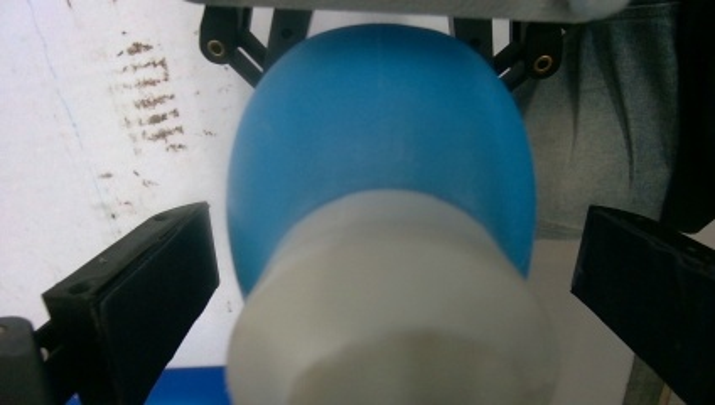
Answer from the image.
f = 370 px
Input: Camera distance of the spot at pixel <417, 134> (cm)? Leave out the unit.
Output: 8.5
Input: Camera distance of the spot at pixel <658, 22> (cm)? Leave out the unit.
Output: 31.2
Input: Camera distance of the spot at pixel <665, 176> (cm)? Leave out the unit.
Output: 34.6
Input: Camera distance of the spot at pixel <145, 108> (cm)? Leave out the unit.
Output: 24.8
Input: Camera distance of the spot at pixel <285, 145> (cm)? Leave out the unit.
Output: 9.0
